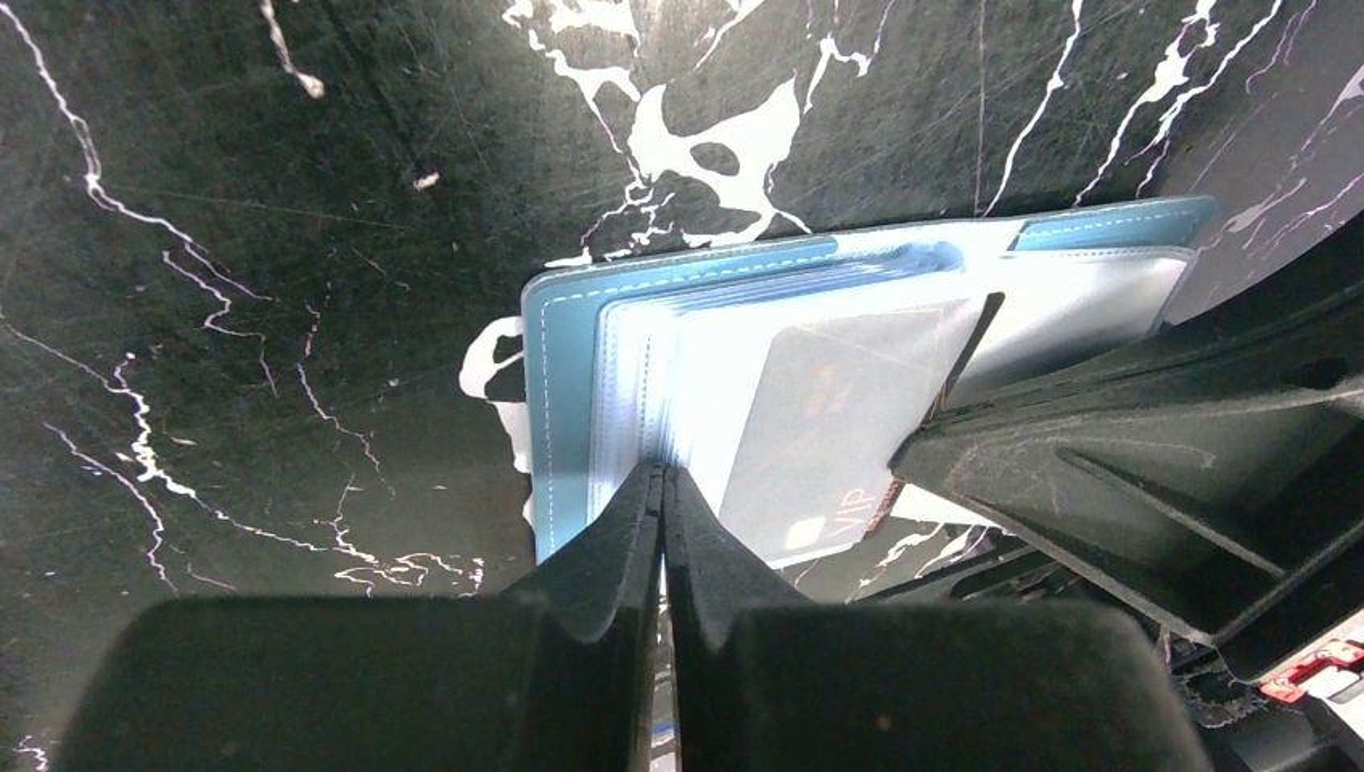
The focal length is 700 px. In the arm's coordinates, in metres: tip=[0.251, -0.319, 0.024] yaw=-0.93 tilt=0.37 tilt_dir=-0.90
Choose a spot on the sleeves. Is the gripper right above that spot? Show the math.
Sleeves: at (695, 394)
Where the gripper would land: (640, 436)
Offset right in the image ≈ 0.009 m
Offset up in the image ≈ 0.023 m
Image right, in the arm's axes = (cos(yaw), sin(yaw)) = (cos(-0.93), sin(-0.93)) = (0.598, -0.802)
Image up, in the arm's axes = (-sin(yaw), cos(yaw)) = (0.802, 0.598)
Move = offset right · image right + offset up · image up = 0.009 · (0.598, -0.802) + 0.023 · (0.802, 0.598) = (0.024, 0.007) m
Target = tip + move = (0.251, -0.319) + (0.024, 0.007) = (0.275, -0.312) m
Distance to move = √(0.024² + 0.007²) = 0.025 m
Lined up (within 0.02 m)? 0.025 ≥ 0.02, so no
